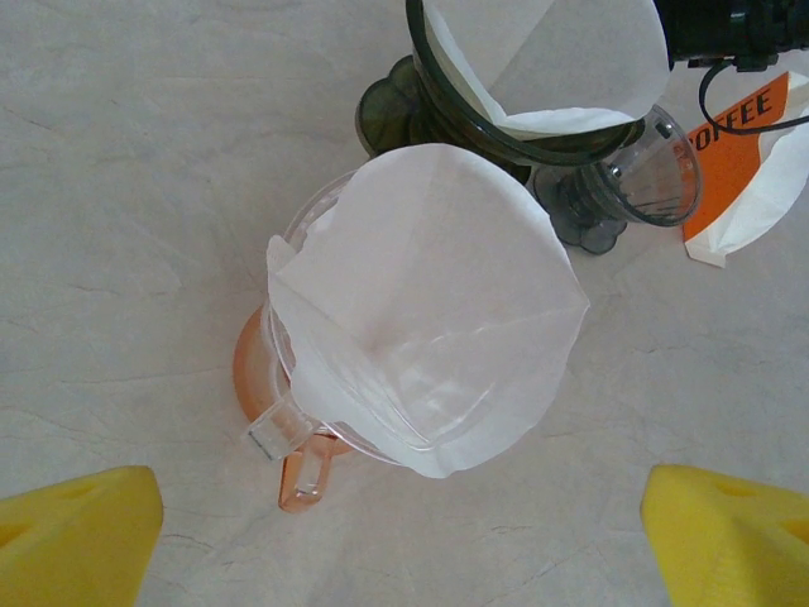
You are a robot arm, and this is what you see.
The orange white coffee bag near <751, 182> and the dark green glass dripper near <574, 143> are 13 inches apart.
